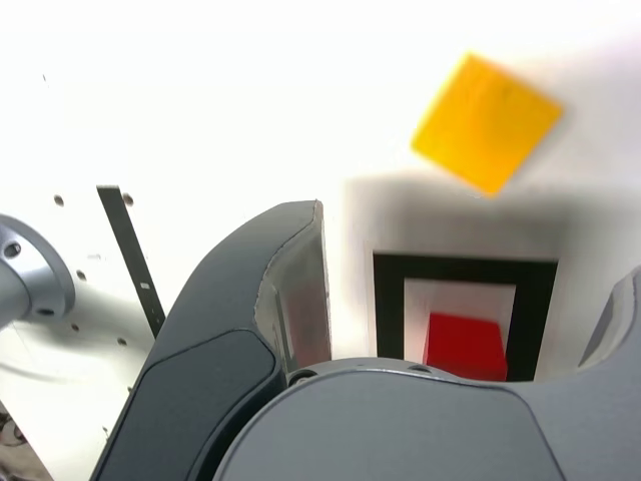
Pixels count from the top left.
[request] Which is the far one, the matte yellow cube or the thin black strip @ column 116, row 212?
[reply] the thin black strip
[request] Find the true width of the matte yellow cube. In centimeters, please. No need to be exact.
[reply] 4 centimeters
